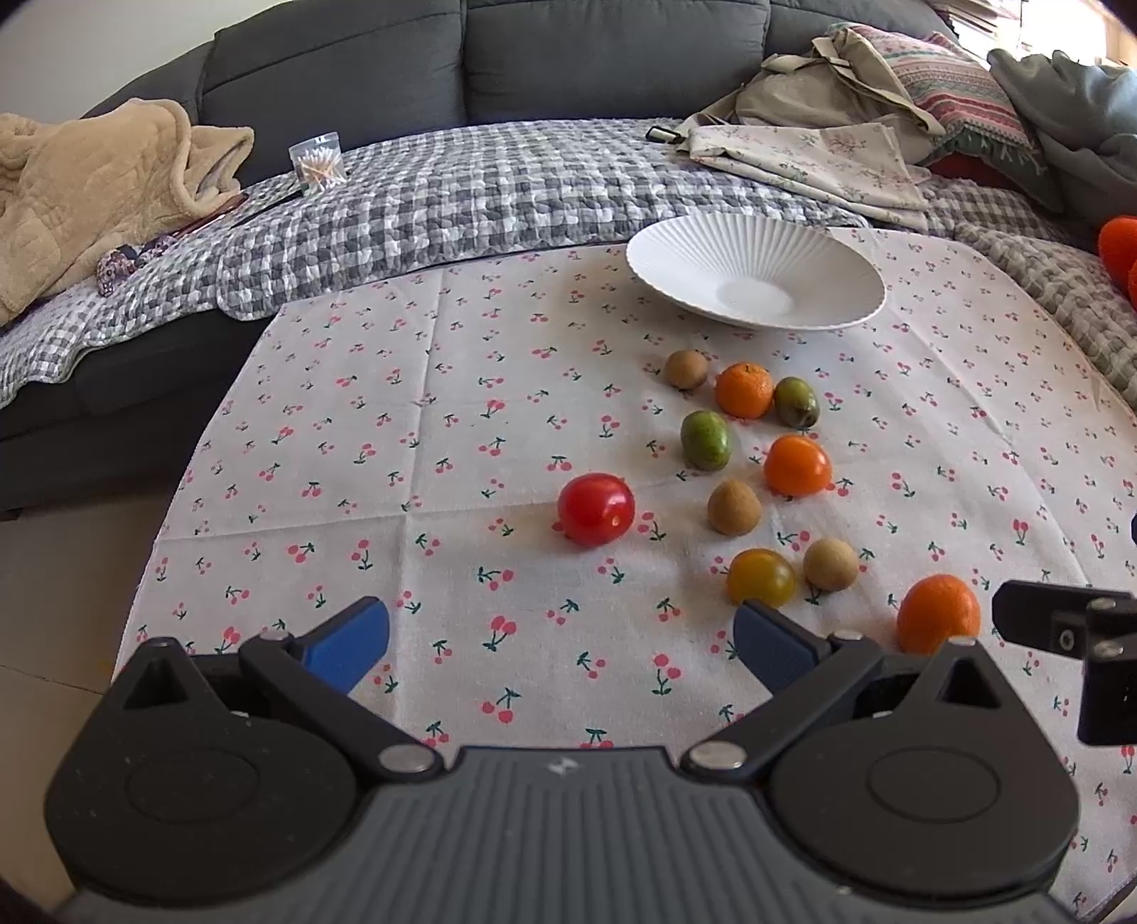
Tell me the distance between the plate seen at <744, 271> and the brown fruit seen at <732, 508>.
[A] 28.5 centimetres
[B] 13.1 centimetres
[A] 28.5 centimetres

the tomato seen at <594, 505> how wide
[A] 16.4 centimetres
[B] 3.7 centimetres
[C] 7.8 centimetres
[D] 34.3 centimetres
[B] 3.7 centimetres

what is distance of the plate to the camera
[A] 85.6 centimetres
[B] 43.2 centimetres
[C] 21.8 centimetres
[B] 43.2 centimetres

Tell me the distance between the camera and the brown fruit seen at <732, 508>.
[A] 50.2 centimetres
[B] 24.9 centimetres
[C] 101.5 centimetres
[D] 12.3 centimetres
[B] 24.9 centimetres

